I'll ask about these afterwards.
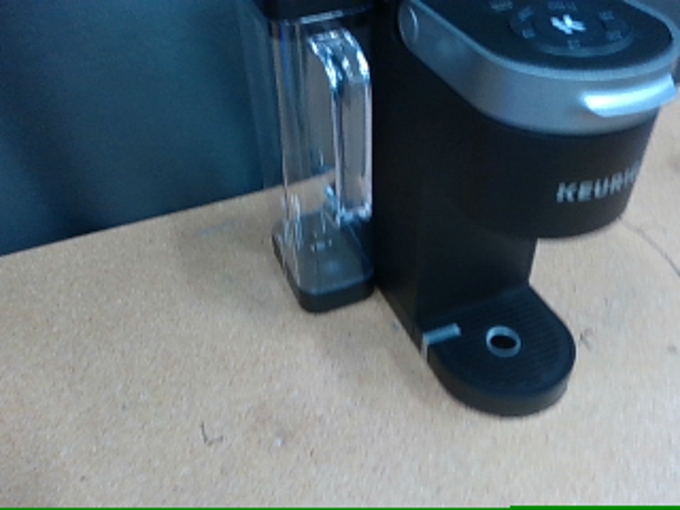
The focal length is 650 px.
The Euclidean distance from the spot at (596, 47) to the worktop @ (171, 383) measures 42.3 centimeters.
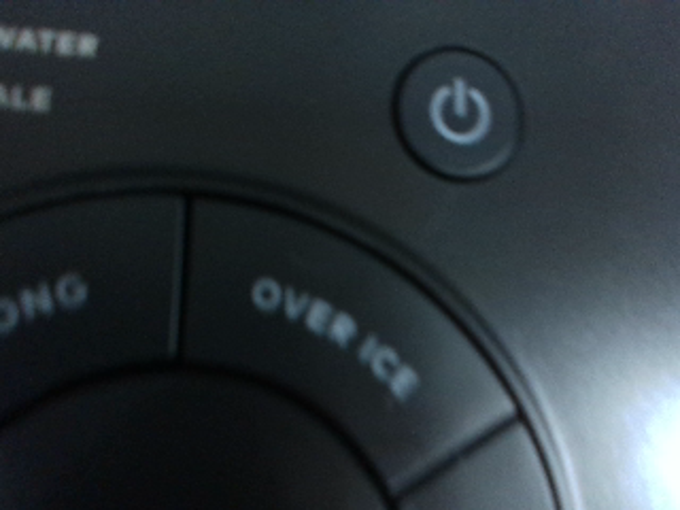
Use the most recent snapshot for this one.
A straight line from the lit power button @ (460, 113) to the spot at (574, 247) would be 1.6 centimeters long.
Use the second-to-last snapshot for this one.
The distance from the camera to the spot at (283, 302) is 63.1 centimeters.
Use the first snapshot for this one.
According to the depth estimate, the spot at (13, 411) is 55.1 centimeters from the camera.
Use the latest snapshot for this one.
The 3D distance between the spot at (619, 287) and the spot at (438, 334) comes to 1.8 centimeters.
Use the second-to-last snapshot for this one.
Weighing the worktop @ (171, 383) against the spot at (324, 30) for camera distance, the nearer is the spot at (324, 30).
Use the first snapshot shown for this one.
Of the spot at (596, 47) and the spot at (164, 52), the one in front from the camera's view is the spot at (596, 47).
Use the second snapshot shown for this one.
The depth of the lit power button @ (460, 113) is 5.9 centimeters.
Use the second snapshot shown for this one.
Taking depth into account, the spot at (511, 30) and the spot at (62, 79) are 4.0 centimeters apart.
